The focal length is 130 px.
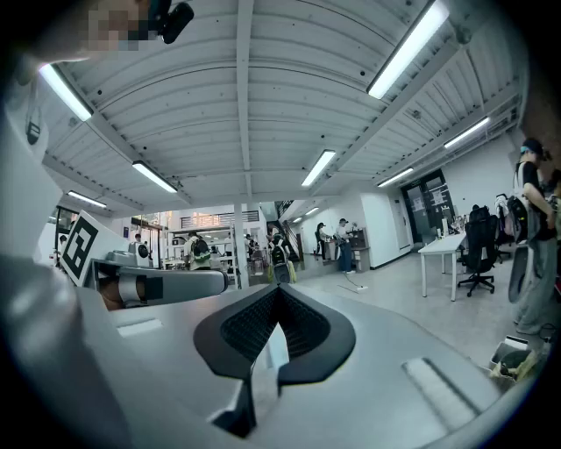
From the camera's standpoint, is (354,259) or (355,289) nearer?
(355,289)

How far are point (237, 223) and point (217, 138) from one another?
267.0cm

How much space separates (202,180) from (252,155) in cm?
144.4

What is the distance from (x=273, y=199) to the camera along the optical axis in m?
4.294

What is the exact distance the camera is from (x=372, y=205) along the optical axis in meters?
3.739

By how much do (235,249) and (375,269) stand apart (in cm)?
423.0

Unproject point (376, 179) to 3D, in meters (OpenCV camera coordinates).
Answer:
(3.151, -1.374, 3.725)

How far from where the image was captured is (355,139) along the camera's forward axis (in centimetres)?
207.6

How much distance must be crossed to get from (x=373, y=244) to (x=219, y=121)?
15.073ft

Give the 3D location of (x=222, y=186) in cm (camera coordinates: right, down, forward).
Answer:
(-158.5, -92.9, 333.0)

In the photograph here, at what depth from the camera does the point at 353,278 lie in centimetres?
311.6

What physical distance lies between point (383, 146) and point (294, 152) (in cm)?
197.1

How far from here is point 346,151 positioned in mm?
2413

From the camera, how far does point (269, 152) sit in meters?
2.295

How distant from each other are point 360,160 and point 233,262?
4.106 m

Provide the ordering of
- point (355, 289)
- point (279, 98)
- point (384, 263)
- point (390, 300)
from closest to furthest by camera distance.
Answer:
point (279, 98)
point (390, 300)
point (355, 289)
point (384, 263)

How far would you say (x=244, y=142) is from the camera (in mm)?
1737

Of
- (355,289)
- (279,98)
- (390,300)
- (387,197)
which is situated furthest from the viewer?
(387,197)

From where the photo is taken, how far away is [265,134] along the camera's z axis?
1848 millimetres

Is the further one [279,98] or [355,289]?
[355,289]

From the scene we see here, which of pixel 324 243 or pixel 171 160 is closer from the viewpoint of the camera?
pixel 171 160

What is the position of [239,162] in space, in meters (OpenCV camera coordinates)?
(-0.826, -1.161, 2.454)

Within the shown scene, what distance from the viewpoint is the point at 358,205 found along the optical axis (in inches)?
149.81
